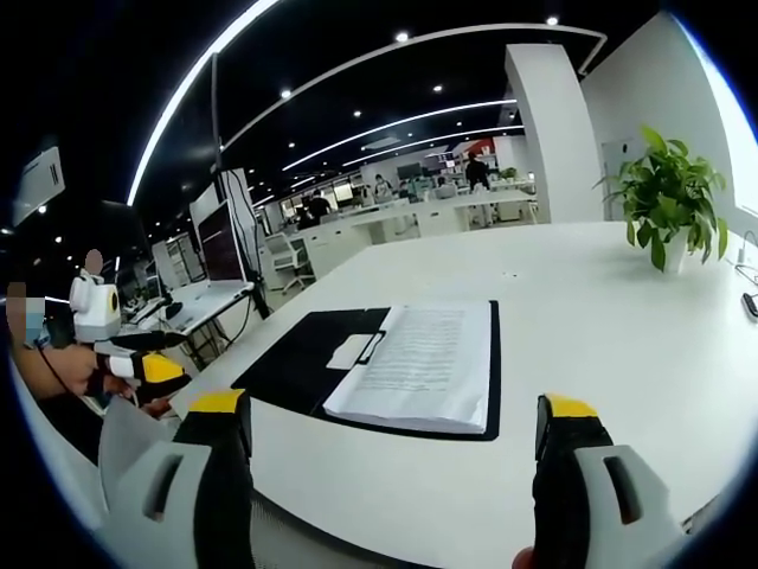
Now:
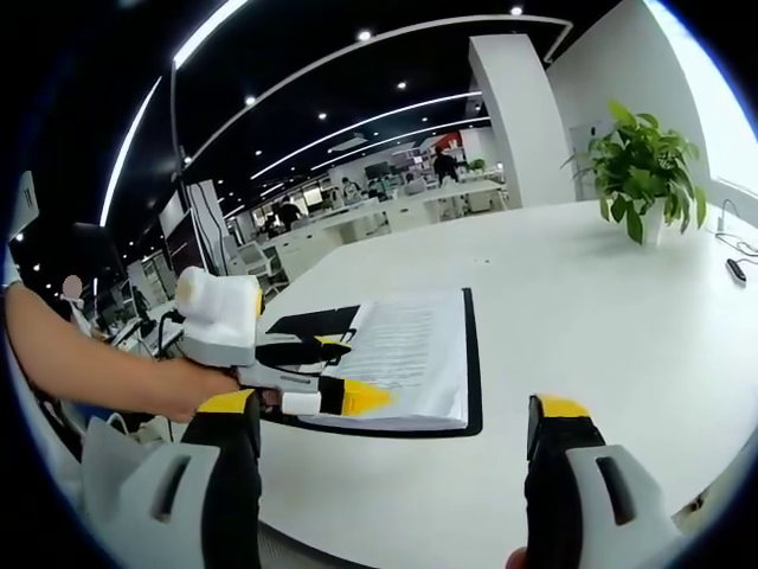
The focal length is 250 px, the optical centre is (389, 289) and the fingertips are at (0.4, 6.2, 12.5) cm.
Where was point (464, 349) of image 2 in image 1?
[488, 359]
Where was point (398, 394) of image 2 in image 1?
[424, 396]
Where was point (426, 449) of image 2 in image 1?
[447, 450]
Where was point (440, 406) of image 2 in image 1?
[463, 412]
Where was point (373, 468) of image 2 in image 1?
[396, 464]
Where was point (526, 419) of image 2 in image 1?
[535, 419]
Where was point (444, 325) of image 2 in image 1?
[471, 335]
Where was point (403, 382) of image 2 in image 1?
[429, 386]
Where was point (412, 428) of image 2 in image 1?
[435, 429]
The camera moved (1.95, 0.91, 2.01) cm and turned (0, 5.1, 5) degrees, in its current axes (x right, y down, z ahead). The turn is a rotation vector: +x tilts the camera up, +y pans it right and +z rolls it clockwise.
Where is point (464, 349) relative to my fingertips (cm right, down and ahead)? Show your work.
In image 1: (488, 359)
Lens distortion: small
Without the rotation = (488, 359) rotated by (0, -5.1, -5) degrees = (469, 349)
Parallax in x = 469 - 464 = 5 px, too small to triangulate
Estimated depth ≈ 31.7 cm
Right of the camera ≈ 10.1 cm
Down from the camera ≈ 7.9 cm
Offset = (right, down, depth) - fingertips = (10.1, 7.9, 31.7) - (0.4, 6.2, 12.5) = (9.7, 1.7, 19.2) cm
Between the fingers? no
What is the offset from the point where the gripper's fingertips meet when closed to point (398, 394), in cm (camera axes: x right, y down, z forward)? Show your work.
In image 1: (424, 396)
Lens distortion: too large to triangulate
Estimated depth ≈ 27.6 cm
Right of the camera ≈ 1.1 cm
Down from the camera ≈ 12.3 cm
Offset = (right, down, depth) - fingertips = (1.1, 12.3, 27.6) - (0.4, 6.2, 12.5) = (0.7, 6.1, 15.1) cm
Between the fingers? no
